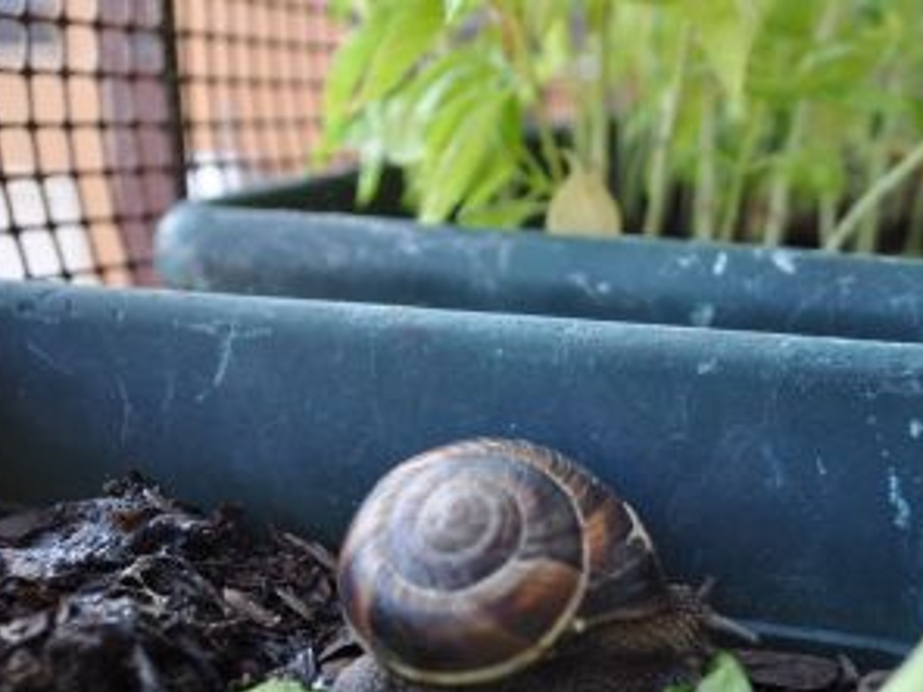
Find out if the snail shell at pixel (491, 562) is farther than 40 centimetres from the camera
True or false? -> false
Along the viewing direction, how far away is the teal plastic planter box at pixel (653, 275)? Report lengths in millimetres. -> Looks like 273 millimetres.
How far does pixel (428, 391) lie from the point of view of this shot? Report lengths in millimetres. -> Around 242 millimetres.
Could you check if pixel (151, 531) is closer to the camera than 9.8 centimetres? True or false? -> false
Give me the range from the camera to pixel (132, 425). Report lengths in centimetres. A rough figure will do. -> I'd say 26 centimetres.
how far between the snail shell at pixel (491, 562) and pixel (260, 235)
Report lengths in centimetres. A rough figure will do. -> It's about 12 centimetres.
